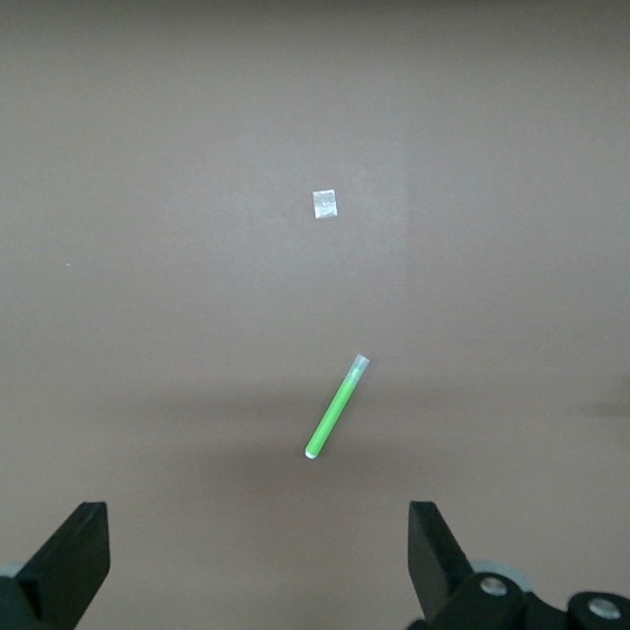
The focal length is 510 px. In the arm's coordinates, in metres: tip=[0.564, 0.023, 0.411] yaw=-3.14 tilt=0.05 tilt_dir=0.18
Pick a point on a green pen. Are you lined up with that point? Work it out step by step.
Green pen: pixel (347, 387)
Spot straight below the gripper: (300, 340)
Offset right in the picture ~ 0.051 m
Offset up in the picture ~ -0.052 m
Picture right, in the arm's axes = (cos(yaw), sin(yaw)) = (cos(-3.14), sin(-3.14)) = (-1.000, -0.002)
Picture up, in the arm's axes = (-sin(yaw), cos(yaw)) = (0.002, -1.000)
Move = offset right * picture right + offset up * picture up = 0.051 * (-1.000, -0.002) + (-0.052) * (0.002, -1.000) = (-0.051, 0.052) m
New position = tip + move = (0.564, 0.023) + (-0.051, 0.052) = (0.513, 0.075) m
Distance to move = sqrt((-0.051)**2 + 0.052**2) = 0.073 m
Lined up (within 0.02 m)? 0.073 >= 0.02, so no
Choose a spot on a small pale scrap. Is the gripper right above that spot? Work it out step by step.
Small pale scrap: pixel (323, 197)
Spot straight below the gripper: (300, 340)
Offset right in the picture ~ 0.027 m
Offset up in the picture ~ 0.158 m
Picture right, in the arm's axes = (cos(yaw), sin(yaw)) = (cos(-3.14), sin(-3.14)) = (-1.000, -0.002)
Picture up, in the arm's axes = (-sin(yaw), cos(yaw)) = (0.002, -1.000)
Move = offset right * picture right + offset up * picture up = 0.027 * (-1.000, -0.002) + 0.158 * (0.002, -1.000) = (-0.027, -0.158) m
New position = tip + move = (0.564, 0.023) + (-0.027, -0.158) = (0.537, -0.135) m
Distance to move = sqrt((-0.027)**2 + (-0.158)**2) = 0.160 m
Lined up (within 0.02 m)? 0.160 >= 0.02, so no
